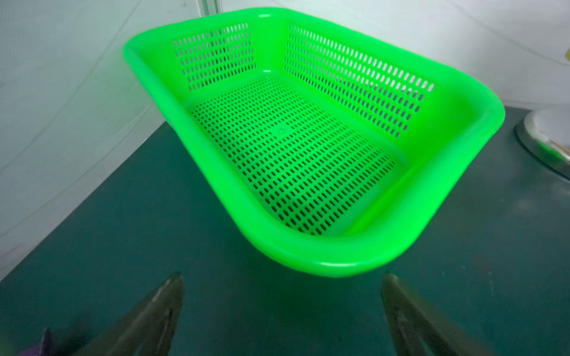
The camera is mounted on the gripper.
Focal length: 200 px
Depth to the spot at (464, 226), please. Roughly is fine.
~21 cm.
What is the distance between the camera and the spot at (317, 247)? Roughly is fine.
~10 cm.
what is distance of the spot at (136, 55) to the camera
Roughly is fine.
~22 cm.
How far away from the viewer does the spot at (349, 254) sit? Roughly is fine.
~10 cm.
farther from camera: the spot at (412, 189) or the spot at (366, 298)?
The spot at (366, 298).
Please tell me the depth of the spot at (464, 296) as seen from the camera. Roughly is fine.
~17 cm.
